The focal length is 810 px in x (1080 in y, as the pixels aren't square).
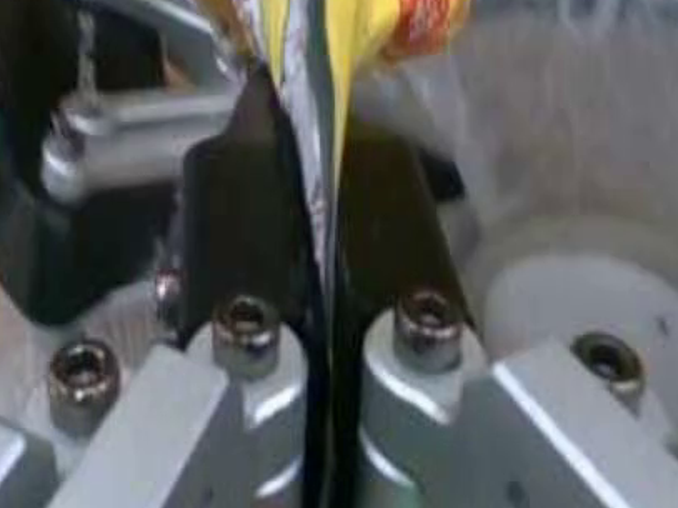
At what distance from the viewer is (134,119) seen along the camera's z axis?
0.19 metres

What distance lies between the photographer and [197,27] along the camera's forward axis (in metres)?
0.23

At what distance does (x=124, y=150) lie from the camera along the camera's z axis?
18.7cm

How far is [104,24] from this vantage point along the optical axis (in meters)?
0.21
